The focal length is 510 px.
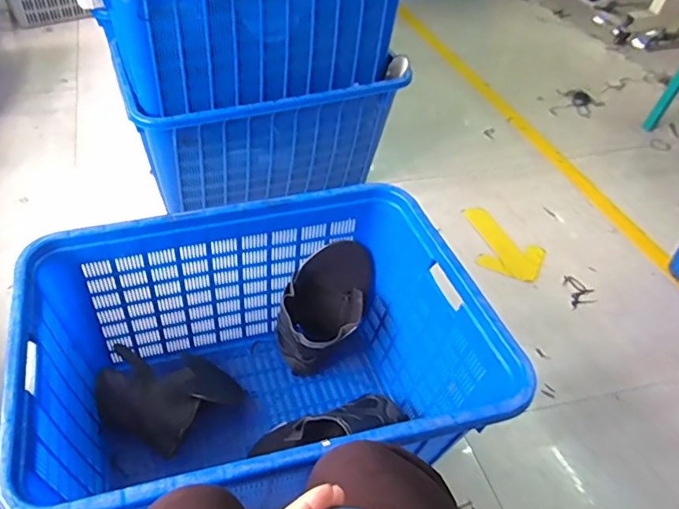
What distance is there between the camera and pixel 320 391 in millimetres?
1137

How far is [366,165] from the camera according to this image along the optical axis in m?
1.56

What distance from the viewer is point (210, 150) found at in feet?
4.17

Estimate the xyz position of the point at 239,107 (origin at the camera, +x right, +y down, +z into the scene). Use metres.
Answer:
(-0.250, -0.355, 1.227)

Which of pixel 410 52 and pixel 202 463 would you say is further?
pixel 410 52

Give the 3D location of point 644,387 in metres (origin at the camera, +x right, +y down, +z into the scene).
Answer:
(0.654, 0.298, 1.263)

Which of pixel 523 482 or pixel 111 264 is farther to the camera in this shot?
pixel 523 482

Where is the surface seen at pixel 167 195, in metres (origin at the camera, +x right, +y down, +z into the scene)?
(-0.474, -0.160, 1.346)

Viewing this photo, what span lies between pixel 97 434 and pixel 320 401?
0.47m

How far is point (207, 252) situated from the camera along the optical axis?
1.00 metres

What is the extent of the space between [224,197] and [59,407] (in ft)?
2.49

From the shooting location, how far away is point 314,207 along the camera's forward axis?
1.03 m

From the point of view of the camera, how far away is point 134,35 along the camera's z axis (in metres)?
1.06

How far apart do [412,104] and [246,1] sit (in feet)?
3.43

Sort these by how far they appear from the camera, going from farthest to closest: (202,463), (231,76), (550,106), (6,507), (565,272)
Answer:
1. (550,106)
2. (565,272)
3. (231,76)
4. (202,463)
5. (6,507)

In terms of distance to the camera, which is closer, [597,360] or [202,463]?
[202,463]

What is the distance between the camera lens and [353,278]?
114.6 centimetres

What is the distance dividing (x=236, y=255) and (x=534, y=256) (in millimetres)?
889

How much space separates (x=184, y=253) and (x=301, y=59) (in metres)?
0.57

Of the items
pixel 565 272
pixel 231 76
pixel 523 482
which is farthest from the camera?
pixel 565 272

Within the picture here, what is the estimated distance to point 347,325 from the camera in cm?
104.6

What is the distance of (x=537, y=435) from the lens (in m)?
1.14

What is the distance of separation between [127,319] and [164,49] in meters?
0.60
